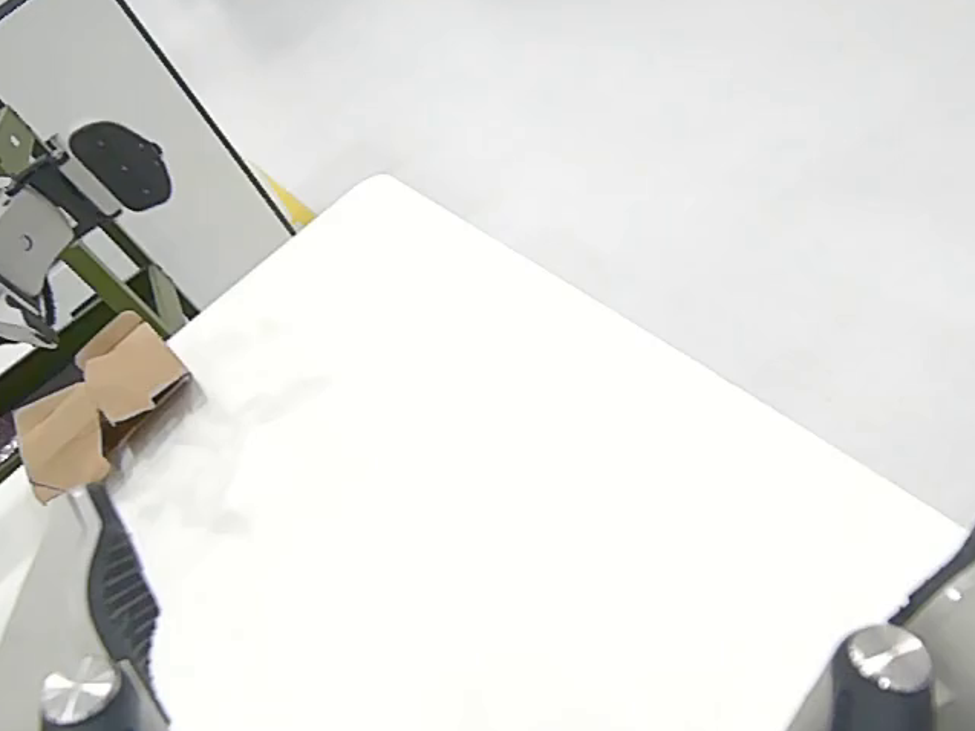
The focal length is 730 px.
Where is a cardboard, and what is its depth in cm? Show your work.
Position in the image: (71, 433)
Edges: (28, 475), (164, 345)
Span in pixels = sqrt((164 - 28)^2 + (475 - 345)^2) = 188 px
Actual span ≈ 15.1 cm
Distance = focal length * actual span / span in pixels = 730 * 15.1 / 188 = 58.6 cm
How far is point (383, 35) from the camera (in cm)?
291.4
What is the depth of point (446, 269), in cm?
54.2
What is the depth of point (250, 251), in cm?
151.1
